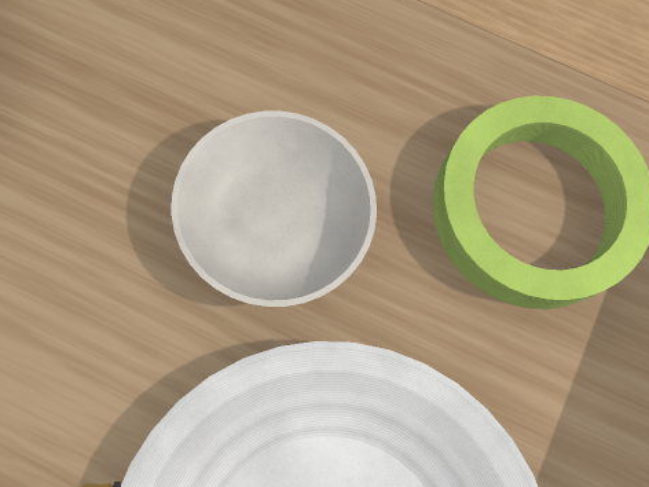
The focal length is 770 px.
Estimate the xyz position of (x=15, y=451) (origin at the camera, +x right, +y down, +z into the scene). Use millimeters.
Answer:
(-143, 97, 350)

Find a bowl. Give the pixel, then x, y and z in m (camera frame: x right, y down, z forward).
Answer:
(274, 208), at (-0.025, -0.018, 0.389)

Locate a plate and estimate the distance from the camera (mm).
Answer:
(315, 479), 356 mm

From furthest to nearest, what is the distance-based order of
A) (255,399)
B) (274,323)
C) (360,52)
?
1. (360,52)
2. (274,323)
3. (255,399)

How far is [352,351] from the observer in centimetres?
35.7

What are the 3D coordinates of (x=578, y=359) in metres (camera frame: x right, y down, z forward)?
(0.125, 0.057, 0.388)

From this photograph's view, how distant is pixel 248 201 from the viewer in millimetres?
389

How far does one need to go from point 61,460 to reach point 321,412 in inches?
4.83

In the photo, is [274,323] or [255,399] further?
[274,323]

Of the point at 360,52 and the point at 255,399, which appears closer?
the point at 255,399

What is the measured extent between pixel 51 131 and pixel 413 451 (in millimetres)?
241

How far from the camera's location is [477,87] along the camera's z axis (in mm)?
423

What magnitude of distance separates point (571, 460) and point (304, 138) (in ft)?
0.663

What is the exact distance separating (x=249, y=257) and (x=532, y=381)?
5.96 inches

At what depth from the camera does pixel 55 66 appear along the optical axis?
0.402 metres

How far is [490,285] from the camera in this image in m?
0.380

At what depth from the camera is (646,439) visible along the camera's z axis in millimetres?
381

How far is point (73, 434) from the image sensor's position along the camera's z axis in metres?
0.354

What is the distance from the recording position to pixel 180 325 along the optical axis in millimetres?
373
